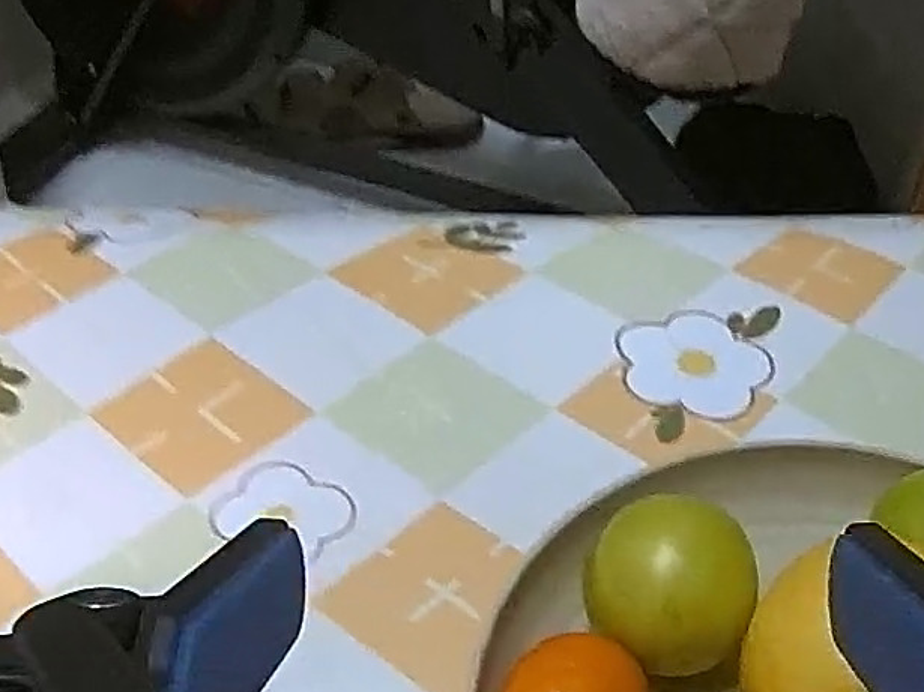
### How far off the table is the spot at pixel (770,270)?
0 inches

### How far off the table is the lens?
11 inches

